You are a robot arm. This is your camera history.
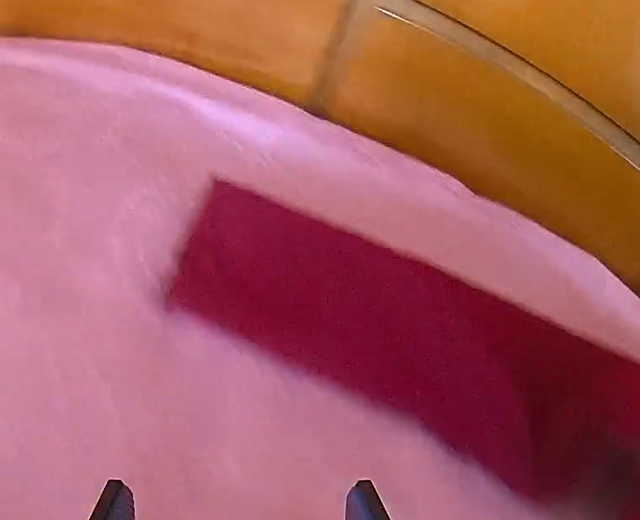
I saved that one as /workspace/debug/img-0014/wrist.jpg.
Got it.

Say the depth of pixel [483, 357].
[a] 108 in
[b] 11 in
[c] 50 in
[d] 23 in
[b]
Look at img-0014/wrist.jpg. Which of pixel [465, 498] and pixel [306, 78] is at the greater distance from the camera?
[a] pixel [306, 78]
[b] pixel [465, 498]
[a]
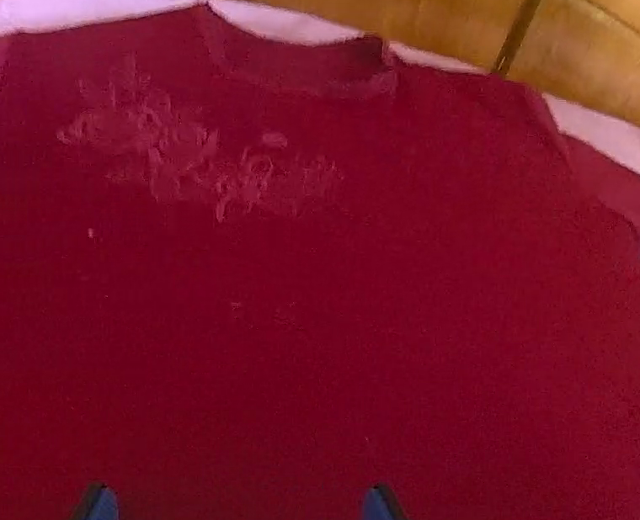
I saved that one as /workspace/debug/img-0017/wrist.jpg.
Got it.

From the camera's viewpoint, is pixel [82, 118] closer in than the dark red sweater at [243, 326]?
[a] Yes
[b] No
[b]
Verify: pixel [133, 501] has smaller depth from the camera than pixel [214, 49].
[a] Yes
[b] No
[a]
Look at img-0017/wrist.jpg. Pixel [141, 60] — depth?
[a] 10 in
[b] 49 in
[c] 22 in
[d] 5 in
[a]
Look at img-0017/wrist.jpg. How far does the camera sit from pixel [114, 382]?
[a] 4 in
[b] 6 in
[b]
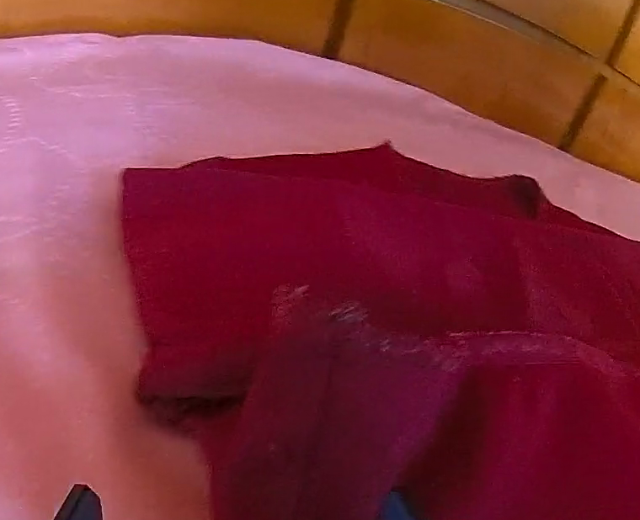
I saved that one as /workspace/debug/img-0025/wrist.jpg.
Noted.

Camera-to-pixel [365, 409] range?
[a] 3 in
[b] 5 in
[b]
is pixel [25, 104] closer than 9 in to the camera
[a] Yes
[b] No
[b]
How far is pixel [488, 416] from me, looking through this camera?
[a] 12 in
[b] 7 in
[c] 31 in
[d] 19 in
[b]
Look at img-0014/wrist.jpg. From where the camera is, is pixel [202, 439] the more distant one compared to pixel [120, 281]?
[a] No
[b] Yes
[a]
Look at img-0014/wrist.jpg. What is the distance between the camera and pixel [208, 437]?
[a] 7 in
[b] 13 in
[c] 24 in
[a]
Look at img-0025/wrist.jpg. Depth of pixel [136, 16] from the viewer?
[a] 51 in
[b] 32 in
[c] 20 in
[c]
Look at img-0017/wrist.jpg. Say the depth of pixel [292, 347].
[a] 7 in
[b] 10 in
[a]
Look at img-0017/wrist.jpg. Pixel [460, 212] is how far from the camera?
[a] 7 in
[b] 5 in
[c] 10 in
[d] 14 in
[c]
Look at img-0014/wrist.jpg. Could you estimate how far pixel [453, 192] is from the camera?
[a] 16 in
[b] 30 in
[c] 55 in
[a]
